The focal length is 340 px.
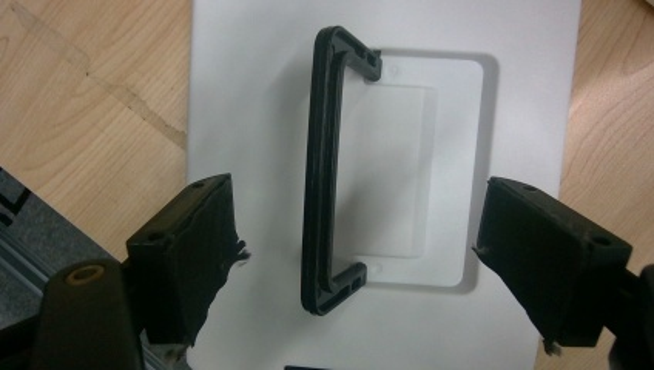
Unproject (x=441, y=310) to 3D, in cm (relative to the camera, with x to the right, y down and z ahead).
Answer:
(5.6, 6.1, 16.3)

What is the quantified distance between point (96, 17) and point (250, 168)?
127mm

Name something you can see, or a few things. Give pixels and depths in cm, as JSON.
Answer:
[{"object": "tabletop", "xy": [84, 100], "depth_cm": 19.1}]

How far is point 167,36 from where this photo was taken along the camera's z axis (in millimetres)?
185

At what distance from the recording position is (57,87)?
0.629ft

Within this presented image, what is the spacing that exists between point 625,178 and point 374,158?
0.13 metres

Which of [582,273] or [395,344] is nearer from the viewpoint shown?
[582,273]

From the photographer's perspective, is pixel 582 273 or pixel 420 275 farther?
pixel 420 275

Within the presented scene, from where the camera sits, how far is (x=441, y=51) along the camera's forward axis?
155mm

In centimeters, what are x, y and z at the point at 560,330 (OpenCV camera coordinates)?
(5.1, 3.2, 7.3)

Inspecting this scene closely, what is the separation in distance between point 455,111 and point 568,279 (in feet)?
0.34

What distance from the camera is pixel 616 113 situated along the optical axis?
171 mm

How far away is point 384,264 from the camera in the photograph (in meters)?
0.17

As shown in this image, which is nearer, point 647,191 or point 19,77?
point 647,191

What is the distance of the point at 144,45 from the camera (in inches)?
7.33

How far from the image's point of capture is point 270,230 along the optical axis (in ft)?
0.56

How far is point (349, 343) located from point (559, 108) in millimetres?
150

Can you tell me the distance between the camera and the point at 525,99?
15.3 centimetres
